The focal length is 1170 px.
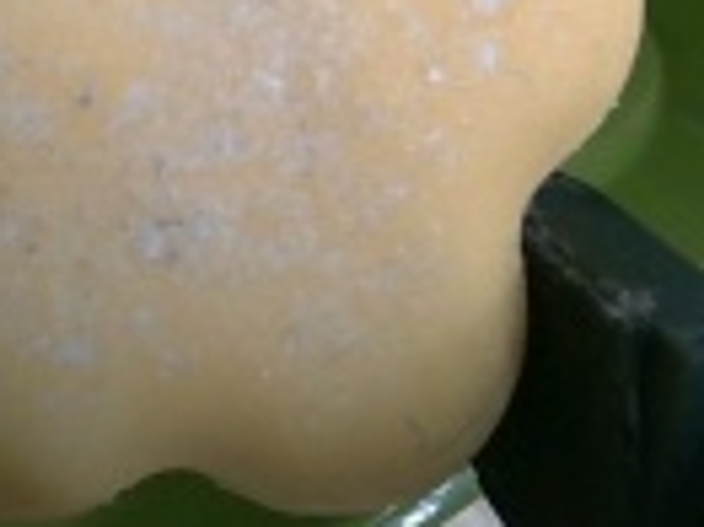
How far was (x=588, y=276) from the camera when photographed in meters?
0.076

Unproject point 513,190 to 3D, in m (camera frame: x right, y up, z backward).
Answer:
(0.008, 0.004, -0.067)

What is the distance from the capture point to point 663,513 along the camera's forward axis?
7.3cm

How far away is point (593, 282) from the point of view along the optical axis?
76 mm

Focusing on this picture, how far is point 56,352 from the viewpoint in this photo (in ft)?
0.192

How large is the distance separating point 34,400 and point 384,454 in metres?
0.019

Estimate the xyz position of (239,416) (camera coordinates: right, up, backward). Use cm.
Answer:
(-0.6, -0.8, -6.2)

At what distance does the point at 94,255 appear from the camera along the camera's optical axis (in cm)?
5.8

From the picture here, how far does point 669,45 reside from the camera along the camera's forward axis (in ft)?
0.391

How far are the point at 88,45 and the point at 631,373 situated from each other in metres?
0.037

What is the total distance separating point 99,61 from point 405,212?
0.018 metres

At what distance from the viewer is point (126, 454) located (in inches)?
2.42

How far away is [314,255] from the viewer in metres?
0.061

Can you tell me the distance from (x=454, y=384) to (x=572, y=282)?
0.045ft

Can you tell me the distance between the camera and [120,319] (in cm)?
5.9

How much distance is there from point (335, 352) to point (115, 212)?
14 millimetres

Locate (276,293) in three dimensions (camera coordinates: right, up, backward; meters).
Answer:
(-0.004, -0.002, -0.061)
